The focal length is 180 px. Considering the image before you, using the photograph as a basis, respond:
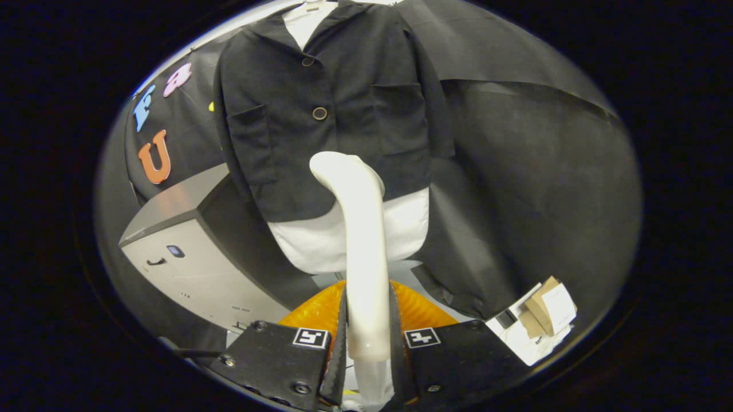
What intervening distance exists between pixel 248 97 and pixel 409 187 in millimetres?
364

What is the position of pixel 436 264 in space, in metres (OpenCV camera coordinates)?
(0.402, 0.388, 1.060)

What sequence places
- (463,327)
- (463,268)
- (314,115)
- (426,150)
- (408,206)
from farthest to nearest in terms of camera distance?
(463,268)
(408,206)
(426,150)
(314,115)
(463,327)

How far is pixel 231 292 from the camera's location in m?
0.310

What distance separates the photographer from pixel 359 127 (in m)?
0.273

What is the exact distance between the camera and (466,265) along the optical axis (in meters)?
0.860

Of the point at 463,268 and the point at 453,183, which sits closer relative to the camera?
the point at 453,183

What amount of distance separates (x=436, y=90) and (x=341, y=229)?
39.2cm

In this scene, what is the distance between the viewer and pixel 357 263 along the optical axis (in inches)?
4.81

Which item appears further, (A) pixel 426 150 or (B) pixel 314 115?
(A) pixel 426 150

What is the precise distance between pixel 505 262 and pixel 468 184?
1.372 feet

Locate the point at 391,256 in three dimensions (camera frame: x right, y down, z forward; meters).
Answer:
(0.051, 0.137, 0.465)

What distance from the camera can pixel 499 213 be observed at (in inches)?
22.01

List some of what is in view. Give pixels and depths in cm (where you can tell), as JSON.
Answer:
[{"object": "grey cabinet", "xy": [189, 252]}, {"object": "cardboard box", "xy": [544, 315]}, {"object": "dark jacket", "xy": [338, 109], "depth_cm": 24.8}, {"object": "white steamer", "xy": [362, 229], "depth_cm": 13.5}]

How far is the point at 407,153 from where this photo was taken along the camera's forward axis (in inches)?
12.43

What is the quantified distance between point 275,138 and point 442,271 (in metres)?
1.125

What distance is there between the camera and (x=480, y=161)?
541 millimetres

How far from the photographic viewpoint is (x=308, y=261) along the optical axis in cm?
38.5
